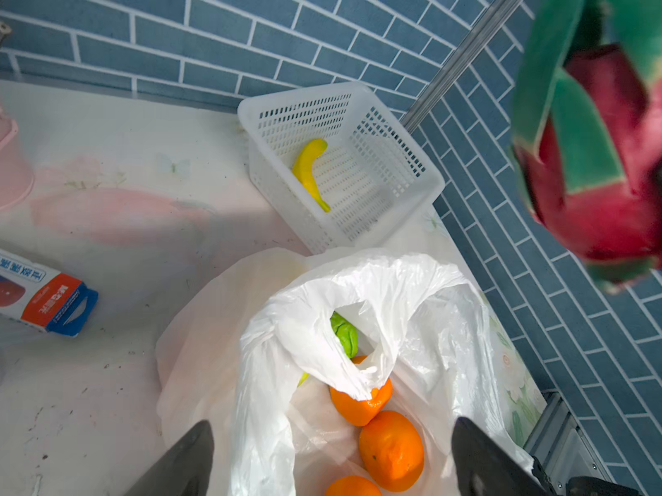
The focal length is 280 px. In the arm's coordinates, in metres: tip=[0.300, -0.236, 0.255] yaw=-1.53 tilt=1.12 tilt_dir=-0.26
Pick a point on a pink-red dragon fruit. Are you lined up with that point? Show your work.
Pink-red dragon fruit: pixel (606, 163)
Spot straight below the gripper: (251, 437)
Error right in the picture ~ 0.106 m
Error up in the picture ~ 0.104 m
Picture right, in the arm's axes = (cos(yaw), sin(yaw)) = (cos(-1.53), sin(-1.53)) = (0.041, -0.999)
Picture up, in the arm's axes = (-sin(yaw), cos(yaw)) = (0.999, 0.041)
Move = error right * picture right + error up * picture up = 0.106 * (0.041, -0.999) + 0.104 * (0.999, 0.041) = (0.108, -0.102) m
New position = tip + move = (0.300, -0.236) + (0.108, -0.102) = (0.408, -0.338) m
Length of the move = sqrt(0.108**2 + (-0.102)**2) = 0.149 m
Lined up (within 0.02 m)? 0.149 >= 0.02, so no
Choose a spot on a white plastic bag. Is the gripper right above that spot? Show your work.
White plastic bag: pixel (430, 309)
Spot straight below the gripper: (251, 437)
Error right in the picture ~ 0.183 m
Error up in the picture ~ 0.119 m
Picture right, in the arm's axes = (cos(yaw), sin(yaw)) = (cos(-1.53), sin(-1.53)) = (0.041, -0.999)
Picture up, in the arm's axes = (-sin(yaw), cos(yaw)) = (0.999, 0.041)
Move = error right * picture right + error up * picture up = 0.183 * (0.041, -0.999) + 0.119 * (0.999, 0.041) = (0.126, -0.178) m
New position = tip + move = (0.300, -0.236) + (0.126, -0.178) = (0.426, -0.414) m
Length of the move = sqrt(0.126**2 + (-0.178)**2) = 0.218 m
Lined up (within 0.02 m)? 0.218 >= 0.02, so no
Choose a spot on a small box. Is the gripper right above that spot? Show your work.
Small box: pixel (17, 283)
Spot straight below the gripper: (251, 437)
Error right in the picture ~ -0.185 m
Error up in the picture ~ 0.113 m
Picture right, in the arm's axes = (cos(yaw), sin(yaw)) = (cos(-1.53), sin(-1.53)) = (0.041, -0.999)
Picture up, in the arm's axes = (-sin(yaw), cos(yaw)) = (0.999, 0.041)
Move = error right * picture right + error up * picture up = -0.185 * (0.041, -0.999) + 0.113 * (0.999, 0.041) = (0.105, 0.189) m
New position = tip + move = (0.300, -0.236) + (0.105, 0.189) = (0.405, -0.047) m
Length of the move = sqrt(0.105**2 + 0.189**2) = 0.216 m
Lined up (within 0.02 m)? 0.216 >= 0.02, so no
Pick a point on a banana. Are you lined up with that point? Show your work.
Banana: pixel (309, 171)
Spot straight below the gripper: (251, 437)
Error right in the picture ~ 0.076 m
Error up in the picture ~ 0.376 m
Picture right, in the arm's axes = (cos(yaw), sin(yaw)) = (cos(-1.53), sin(-1.53)) = (0.041, -0.999)
Picture up, in the arm's axes = (-sin(yaw), cos(yaw)) = (0.999, 0.041)
Move = error right * picture right + error up * picture up = 0.076 * (0.041, -0.999) + 0.376 * (0.999, 0.041) = (0.379, -0.061) m
New position = tip + move = (0.300, -0.236) + (0.379, -0.061) = (0.679, -0.297) m
Length of the move = sqrt(0.379**2 + (-0.061)**2) = 0.384 m
Lined up (within 0.02 m)? 0.384 >= 0.02, so no
